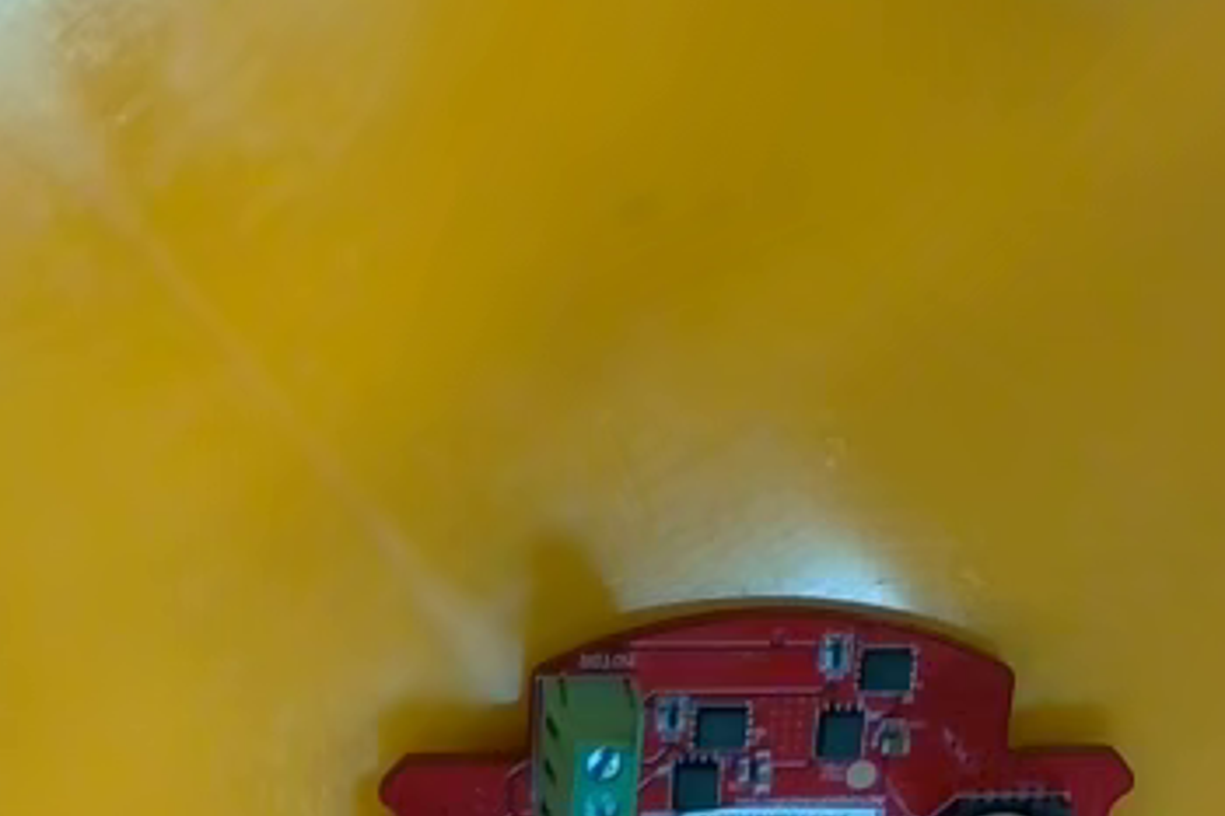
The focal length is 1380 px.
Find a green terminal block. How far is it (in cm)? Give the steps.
Position in the image: (582, 740)
Edge pixels: (537, 779), (638, 779)
Apparent size = 638 − 537 = 101 px
Physical size ≈ 1.1 cm
Depth = focal length × physical size ÷ apparent size = 1380 × 1.1 ÷ 101 = 15.0 cm
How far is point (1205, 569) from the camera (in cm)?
15.1
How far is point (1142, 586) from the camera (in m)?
0.15
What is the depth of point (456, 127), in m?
0.13
